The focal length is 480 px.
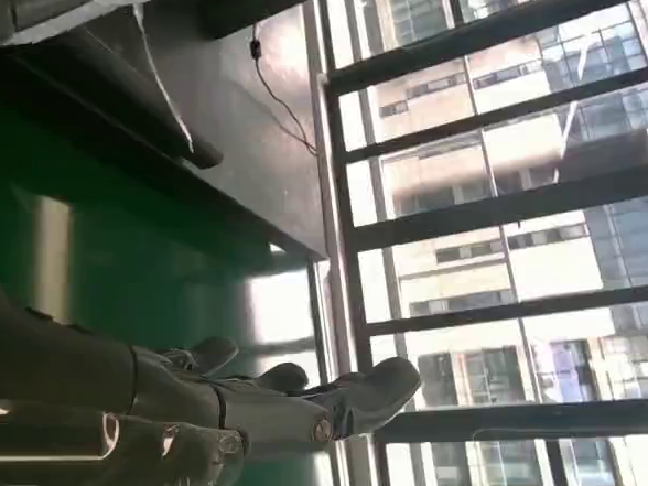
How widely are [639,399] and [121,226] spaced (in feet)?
8.930

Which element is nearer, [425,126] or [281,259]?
[281,259]

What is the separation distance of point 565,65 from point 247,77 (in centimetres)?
295.0

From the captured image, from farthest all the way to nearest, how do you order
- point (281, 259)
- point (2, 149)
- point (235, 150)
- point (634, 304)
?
point (634, 304), point (281, 259), point (235, 150), point (2, 149)

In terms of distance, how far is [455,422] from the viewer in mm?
2720

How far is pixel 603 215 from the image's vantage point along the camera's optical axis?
271.9cm

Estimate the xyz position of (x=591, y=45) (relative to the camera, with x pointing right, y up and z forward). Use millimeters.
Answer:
(1573, 1168, 2946)

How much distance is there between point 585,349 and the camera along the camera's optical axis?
2.595m

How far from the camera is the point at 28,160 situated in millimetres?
337

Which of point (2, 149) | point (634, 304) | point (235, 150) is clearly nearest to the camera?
point (2, 149)

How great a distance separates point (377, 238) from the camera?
3.195 m

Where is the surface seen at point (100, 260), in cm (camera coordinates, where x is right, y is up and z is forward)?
(-19.0, -1.5, 39.0)

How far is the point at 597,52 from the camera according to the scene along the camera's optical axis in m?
2.920

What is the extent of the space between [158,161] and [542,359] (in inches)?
105.91

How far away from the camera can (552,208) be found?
9.140 feet

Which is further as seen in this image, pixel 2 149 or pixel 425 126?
pixel 425 126

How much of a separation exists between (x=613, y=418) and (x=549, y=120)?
5.523 ft

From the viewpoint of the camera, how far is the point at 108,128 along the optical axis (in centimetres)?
39.3

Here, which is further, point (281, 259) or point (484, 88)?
point (484, 88)

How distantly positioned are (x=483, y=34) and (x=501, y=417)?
2340 millimetres

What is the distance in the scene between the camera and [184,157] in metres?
0.453

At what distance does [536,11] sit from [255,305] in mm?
3108

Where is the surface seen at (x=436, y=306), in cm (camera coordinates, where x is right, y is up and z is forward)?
(68.5, -39.4, 298.2)
